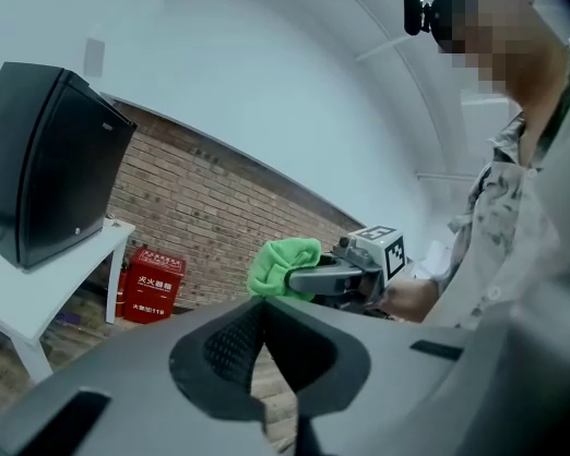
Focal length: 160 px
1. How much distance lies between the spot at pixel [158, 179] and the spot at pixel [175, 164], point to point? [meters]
0.155
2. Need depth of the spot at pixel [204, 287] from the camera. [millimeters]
1264
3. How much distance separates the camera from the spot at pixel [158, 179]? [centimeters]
88.4
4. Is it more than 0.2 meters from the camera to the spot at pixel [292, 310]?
no
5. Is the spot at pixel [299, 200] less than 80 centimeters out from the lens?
no
